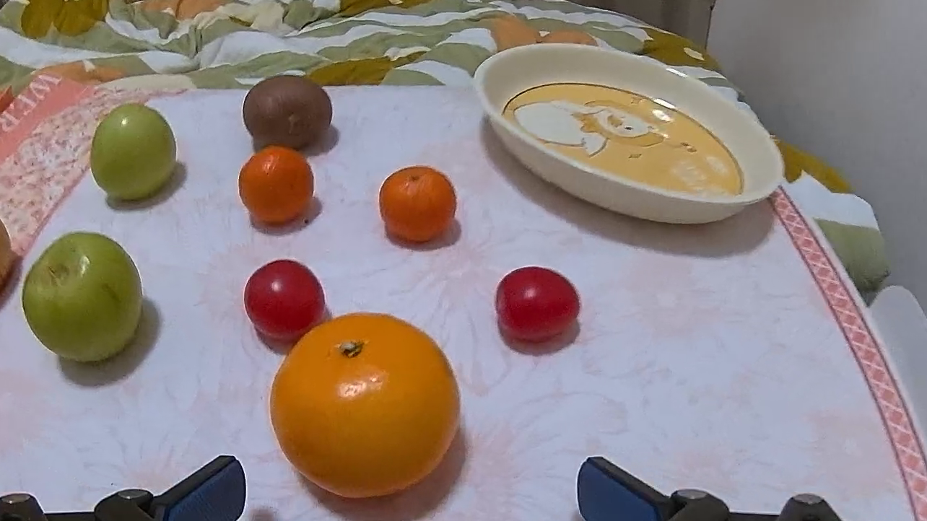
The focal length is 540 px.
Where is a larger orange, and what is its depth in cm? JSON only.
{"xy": [364, 403], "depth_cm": 14.7}
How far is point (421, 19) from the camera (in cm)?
93.3
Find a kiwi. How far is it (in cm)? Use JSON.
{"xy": [289, 111], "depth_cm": 28.1}
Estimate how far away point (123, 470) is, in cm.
17.5
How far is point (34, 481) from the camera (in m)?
0.169
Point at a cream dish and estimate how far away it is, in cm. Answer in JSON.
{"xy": [653, 203], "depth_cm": 23.4}
